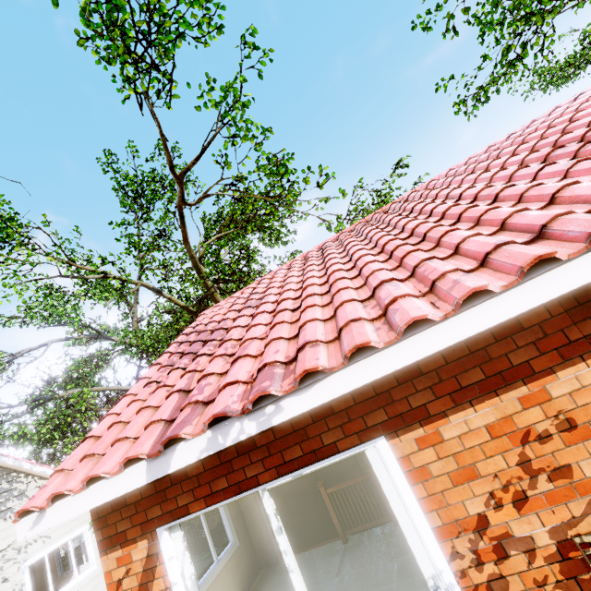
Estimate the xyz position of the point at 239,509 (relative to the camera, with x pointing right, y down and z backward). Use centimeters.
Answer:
(-118, 451, -623)

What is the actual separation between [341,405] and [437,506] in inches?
48.1

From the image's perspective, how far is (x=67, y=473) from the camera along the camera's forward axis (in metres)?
3.80

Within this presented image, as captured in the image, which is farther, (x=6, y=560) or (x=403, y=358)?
(x=6, y=560)

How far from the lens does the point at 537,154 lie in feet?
14.4

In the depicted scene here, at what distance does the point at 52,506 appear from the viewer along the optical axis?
336 centimetres

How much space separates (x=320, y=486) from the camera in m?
5.73

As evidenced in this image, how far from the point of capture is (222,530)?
18.4 metres

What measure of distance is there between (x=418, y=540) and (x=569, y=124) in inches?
256

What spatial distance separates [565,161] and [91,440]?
751cm

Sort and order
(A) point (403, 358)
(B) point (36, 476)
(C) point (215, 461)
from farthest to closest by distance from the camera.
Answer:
(B) point (36, 476)
(C) point (215, 461)
(A) point (403, 358)

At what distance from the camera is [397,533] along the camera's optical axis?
5082 millimetres

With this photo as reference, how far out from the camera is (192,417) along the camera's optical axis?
3133 millimetres

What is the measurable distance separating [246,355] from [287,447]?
119cm

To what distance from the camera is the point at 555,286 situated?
2.21 m

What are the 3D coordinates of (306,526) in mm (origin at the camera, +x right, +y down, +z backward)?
(259, 5639, -7203)

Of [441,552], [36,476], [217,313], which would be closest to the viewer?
[441,552]

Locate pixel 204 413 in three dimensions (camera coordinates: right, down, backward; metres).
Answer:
(-0.99, 1.28, -3.21)

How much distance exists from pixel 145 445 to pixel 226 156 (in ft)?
30.6

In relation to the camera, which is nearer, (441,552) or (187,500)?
(441,552)

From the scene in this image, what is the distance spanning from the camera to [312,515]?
7719mm

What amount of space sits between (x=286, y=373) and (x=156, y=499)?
2488 millimetres

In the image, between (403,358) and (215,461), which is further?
(215,461)
